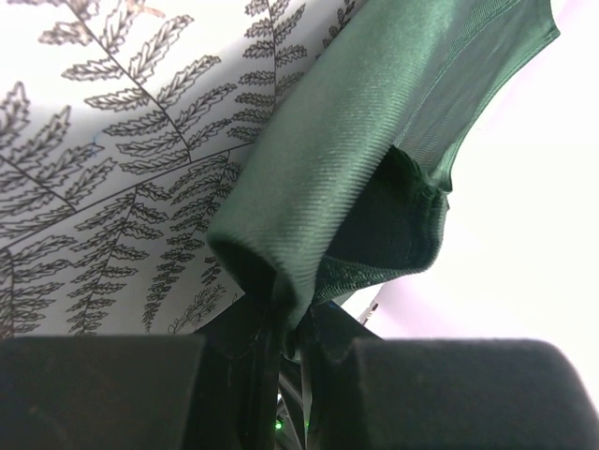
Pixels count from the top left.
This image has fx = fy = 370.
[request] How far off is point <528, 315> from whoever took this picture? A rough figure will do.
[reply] 50 centimetres
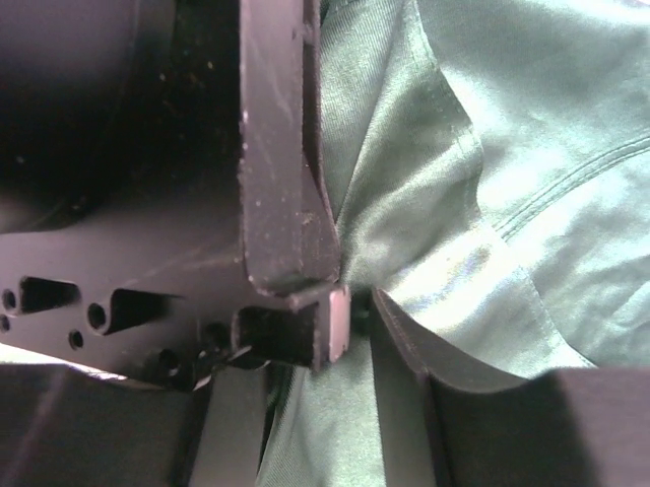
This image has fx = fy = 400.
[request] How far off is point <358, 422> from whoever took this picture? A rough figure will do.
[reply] 17 centimetres
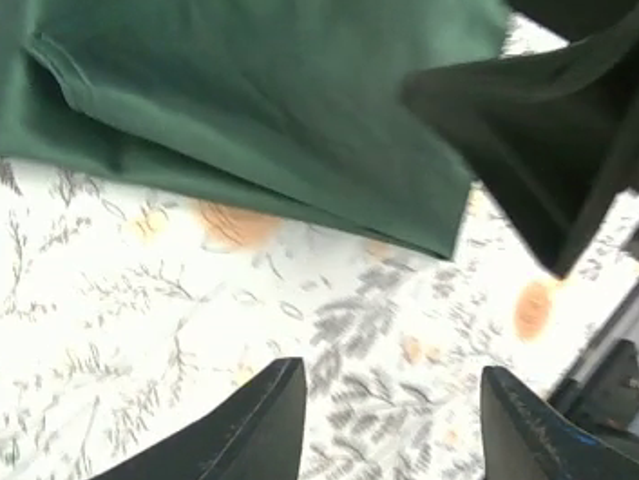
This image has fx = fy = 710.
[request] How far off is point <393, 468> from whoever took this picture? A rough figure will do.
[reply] 36 centimetres
